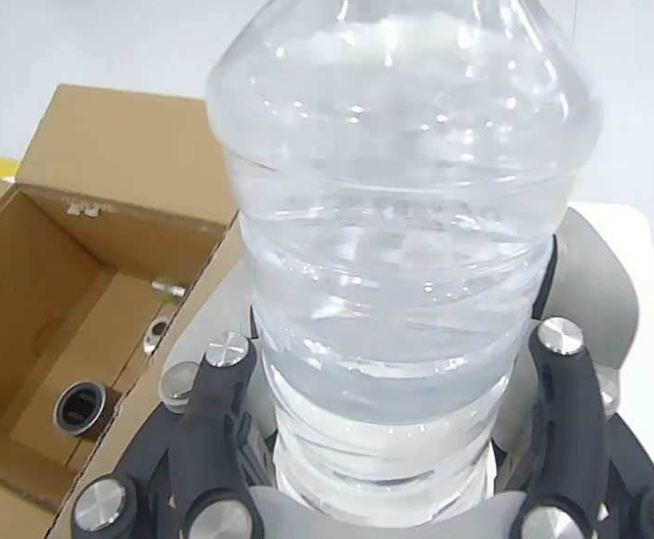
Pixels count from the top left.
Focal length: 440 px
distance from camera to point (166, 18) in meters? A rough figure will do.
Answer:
About 2.1 metres.
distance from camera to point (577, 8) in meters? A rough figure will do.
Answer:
About 1.6 metres.
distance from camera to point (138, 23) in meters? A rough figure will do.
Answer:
About 2.2 metres.
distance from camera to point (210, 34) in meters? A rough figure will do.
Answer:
About 2.0 metres.
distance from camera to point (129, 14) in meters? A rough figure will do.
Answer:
About 2.2 metres.
